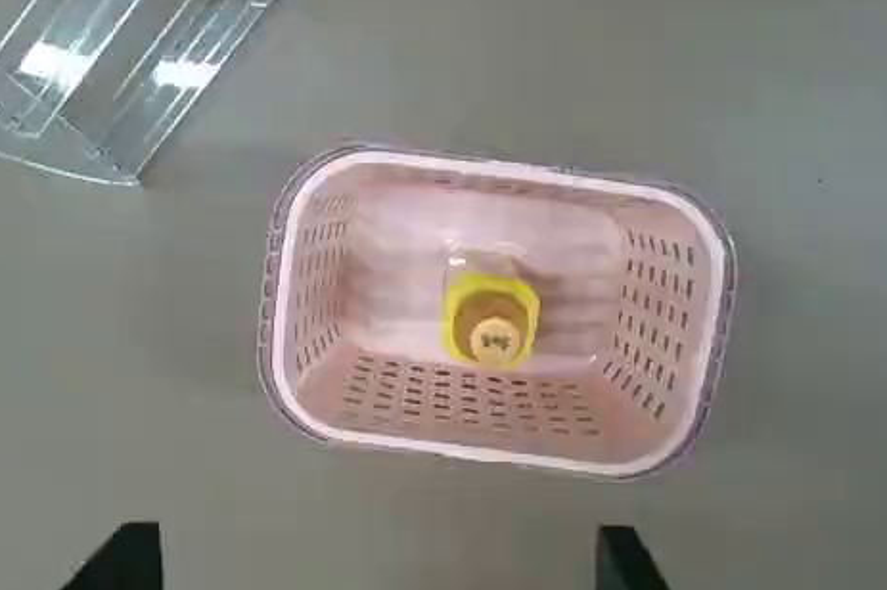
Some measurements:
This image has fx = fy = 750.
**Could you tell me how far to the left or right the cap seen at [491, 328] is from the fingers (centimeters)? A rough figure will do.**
4cm right or so.

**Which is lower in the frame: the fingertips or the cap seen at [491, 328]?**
The fingertips are lower in the frame.

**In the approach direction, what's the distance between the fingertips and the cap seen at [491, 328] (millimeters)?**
Estimated 276mm.

